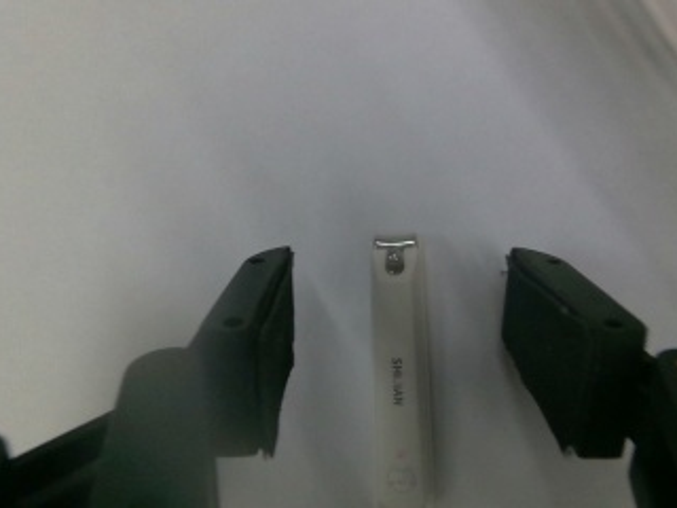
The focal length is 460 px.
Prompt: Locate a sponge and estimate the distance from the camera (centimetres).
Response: I can't see the sponge here.

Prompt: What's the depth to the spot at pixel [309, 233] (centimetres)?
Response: around 12.8cm

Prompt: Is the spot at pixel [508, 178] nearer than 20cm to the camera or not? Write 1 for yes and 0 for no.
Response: 1

